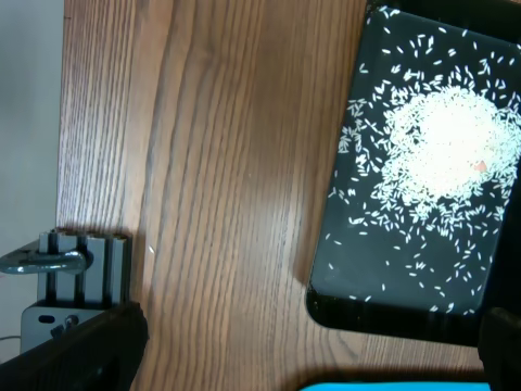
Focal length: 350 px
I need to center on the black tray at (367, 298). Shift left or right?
right
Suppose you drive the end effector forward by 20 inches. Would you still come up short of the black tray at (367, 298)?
no
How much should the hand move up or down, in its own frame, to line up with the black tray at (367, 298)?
5.8 inches down
